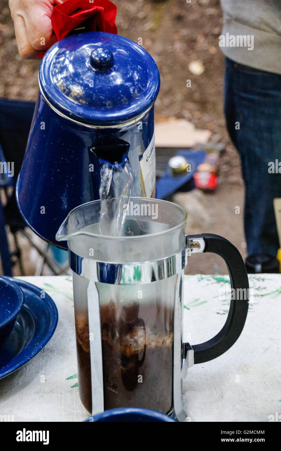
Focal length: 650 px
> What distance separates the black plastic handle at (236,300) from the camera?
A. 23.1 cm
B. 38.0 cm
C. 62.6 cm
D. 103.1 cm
C
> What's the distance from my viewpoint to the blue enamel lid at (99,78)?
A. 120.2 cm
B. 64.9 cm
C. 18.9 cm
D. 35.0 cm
B
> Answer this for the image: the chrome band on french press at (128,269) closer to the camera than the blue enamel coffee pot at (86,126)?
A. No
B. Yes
B
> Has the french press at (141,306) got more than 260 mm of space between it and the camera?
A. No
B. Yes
B
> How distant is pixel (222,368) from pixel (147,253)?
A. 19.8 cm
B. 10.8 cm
A
